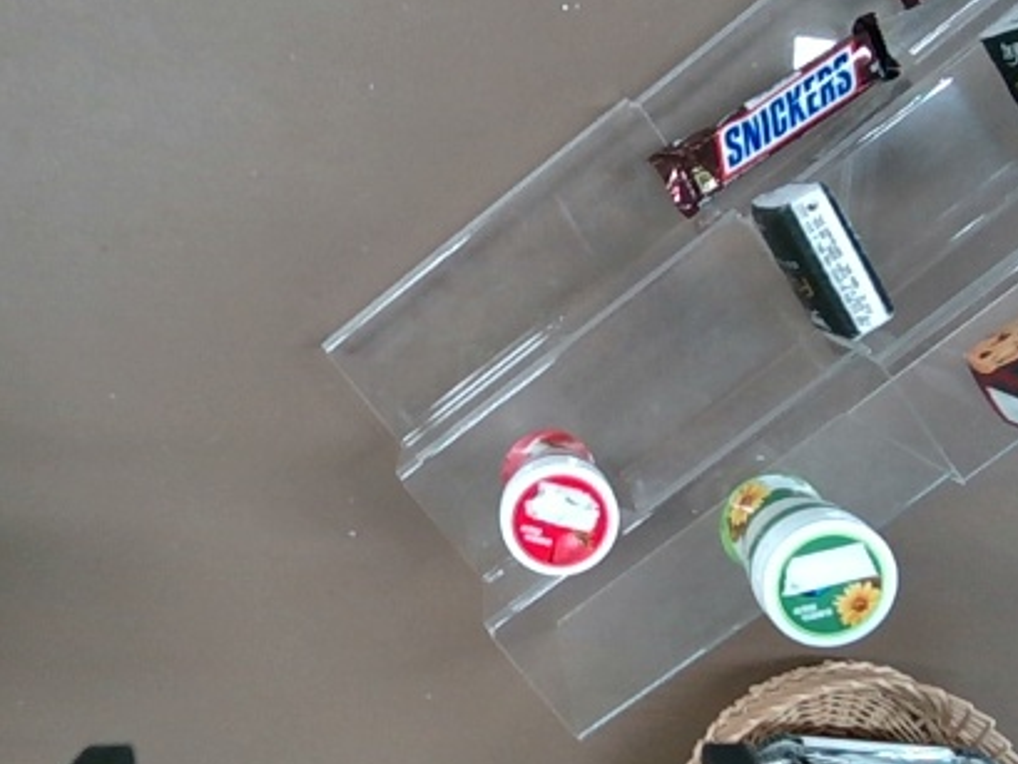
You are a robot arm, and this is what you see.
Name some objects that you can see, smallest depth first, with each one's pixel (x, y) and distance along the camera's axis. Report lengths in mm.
1. white round container: [817, 571]; 369 mm
2. white round container: [558, 513]; 403 mm
3. small black box: [825, 262]; 436 mm
4. brown candy bar: [698, 165]; 502 mm
5. clear plastic bin: [596, 643]; 561 mm

